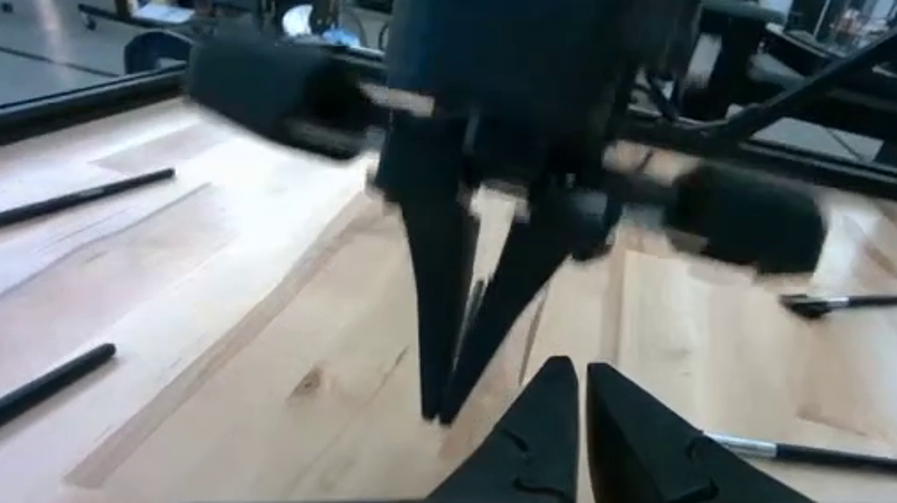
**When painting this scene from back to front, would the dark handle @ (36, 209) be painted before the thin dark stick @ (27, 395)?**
yes

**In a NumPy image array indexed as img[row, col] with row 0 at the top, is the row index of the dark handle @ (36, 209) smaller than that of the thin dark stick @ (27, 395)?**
yes

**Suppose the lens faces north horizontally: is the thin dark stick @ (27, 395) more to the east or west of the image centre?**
west

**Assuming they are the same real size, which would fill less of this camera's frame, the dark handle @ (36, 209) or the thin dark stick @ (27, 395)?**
the dark handle

